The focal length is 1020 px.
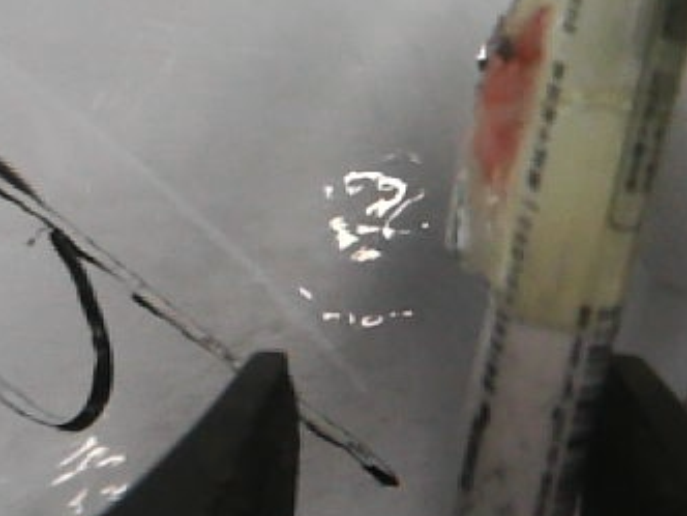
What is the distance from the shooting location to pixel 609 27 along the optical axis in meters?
0.101

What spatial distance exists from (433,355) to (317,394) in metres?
0.027

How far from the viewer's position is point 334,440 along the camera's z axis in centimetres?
19.7

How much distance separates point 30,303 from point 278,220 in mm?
49

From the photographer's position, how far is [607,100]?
0.102 m

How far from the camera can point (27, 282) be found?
0.184m

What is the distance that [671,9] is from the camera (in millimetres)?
100

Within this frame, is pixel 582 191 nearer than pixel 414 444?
Yes

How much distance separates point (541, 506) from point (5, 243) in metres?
0.112

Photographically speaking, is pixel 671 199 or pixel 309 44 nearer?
pixel 309 44

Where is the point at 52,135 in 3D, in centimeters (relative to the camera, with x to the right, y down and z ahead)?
(-5.4, -2.3, 19.5)

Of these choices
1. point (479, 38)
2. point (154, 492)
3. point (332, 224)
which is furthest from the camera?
point (479, 38)

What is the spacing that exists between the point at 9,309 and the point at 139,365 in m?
0.024

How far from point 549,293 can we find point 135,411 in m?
0.099

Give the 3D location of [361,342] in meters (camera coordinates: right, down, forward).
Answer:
(0.004, 0.017, 0.206)

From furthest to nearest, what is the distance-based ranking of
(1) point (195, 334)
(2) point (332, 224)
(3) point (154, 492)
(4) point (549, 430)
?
1. (2) point (332, 224)
2. (1) point (195, 334)
3. (4) point (549, 430)
4. (3) point (154, 492)

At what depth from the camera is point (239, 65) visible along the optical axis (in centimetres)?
21.7

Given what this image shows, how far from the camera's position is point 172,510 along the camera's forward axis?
8.3cm

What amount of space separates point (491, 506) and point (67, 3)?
0.458ft

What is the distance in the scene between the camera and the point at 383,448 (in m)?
0.200

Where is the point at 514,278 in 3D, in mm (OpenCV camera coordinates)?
(18, 2, 108)

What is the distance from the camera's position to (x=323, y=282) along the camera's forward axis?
20.7cm

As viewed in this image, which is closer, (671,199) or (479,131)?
(479,131)
